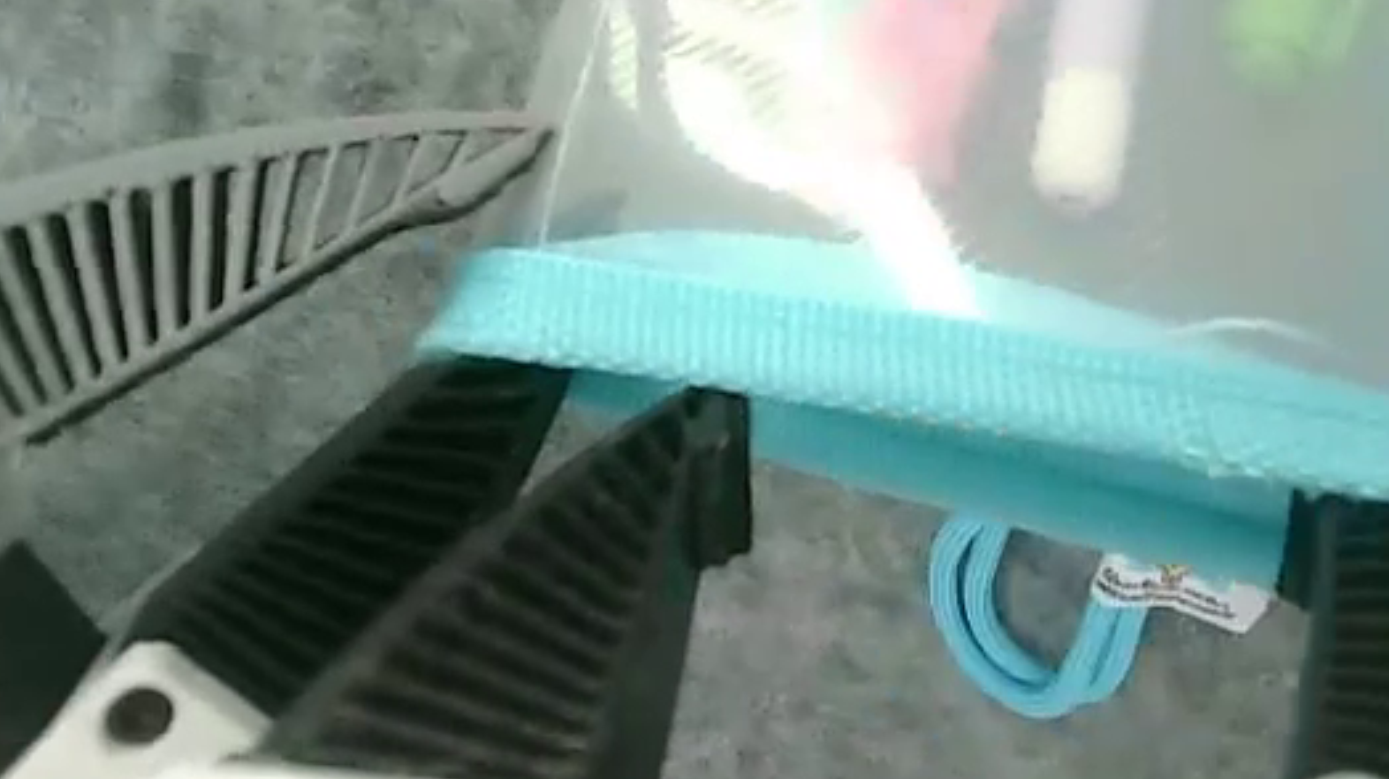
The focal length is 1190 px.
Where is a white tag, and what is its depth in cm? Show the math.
Pixel: (1231, 608)
Endpoints: (1096, 575), (1265, 611)
Apparent span = √((1265 − 1096)² + (611 − 575)²) = 173 px
True span ≈ 3.6 cm
Distance = focal length × true span / apparent span = 1190 × 3.6 / 173 = 24.8 cm
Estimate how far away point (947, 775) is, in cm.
25.1
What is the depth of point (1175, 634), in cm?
24.6
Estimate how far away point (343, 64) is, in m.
0.22
